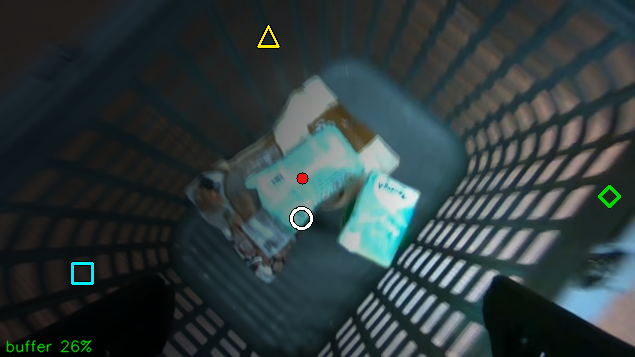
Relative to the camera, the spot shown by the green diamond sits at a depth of 181 millimetres.
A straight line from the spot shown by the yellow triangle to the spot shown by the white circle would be 193 millimetres long.
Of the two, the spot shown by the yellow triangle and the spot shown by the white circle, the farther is the spot shown by the white circle.
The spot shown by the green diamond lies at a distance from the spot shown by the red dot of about 268 millimetres.
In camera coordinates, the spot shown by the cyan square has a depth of 265 millimetres.
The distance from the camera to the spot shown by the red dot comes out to 375 millimetres.
